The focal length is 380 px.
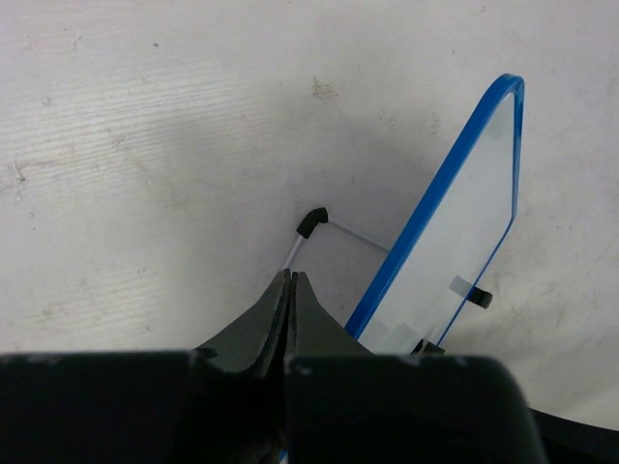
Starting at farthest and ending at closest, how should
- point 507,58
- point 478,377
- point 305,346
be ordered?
point 507,58 > point 305,346 > point 478,377

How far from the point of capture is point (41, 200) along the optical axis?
0.737 ft

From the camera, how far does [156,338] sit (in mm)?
263

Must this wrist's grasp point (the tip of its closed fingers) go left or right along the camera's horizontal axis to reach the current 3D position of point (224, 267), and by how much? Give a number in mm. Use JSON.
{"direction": "left", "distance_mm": 53}

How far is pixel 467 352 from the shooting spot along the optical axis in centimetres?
35.3

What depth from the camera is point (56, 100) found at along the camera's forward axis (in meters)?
0.216

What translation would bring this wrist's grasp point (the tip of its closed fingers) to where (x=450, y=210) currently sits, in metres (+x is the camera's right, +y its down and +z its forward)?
(0.064, -0.028, 0.008)

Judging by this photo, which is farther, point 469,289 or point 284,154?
point 469,289

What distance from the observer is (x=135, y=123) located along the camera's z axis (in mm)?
230

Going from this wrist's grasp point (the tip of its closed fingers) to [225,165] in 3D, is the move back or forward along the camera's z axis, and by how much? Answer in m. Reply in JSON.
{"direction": "forward", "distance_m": 0.101}

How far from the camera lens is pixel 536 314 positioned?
36.8 cm

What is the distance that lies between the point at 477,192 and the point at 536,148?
0.192 m

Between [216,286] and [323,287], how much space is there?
0.264 feet

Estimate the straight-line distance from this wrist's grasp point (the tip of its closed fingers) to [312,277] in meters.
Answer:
0.139

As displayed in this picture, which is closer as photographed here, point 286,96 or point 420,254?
point 420,254

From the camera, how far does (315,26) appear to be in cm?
24.8

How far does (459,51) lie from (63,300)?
1.071 feet

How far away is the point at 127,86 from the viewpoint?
0.224 meters

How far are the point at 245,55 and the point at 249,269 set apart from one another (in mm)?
142

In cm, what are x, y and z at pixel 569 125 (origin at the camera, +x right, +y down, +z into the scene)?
(22.8, -9.7, 32.7)

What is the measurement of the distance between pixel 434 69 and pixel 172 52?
18.3 cm

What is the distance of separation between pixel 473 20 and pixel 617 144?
194 millimetres

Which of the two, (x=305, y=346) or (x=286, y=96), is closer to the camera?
(x=305, y=346)

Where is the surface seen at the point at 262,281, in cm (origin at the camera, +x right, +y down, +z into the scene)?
(-3.3, 3.3, 27.7)

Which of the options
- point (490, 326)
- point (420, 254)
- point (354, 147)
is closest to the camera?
point (420, 254)

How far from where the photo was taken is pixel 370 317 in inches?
5.56

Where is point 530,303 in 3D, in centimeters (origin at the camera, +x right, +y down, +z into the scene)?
(21.4, 6.4, 36.3)
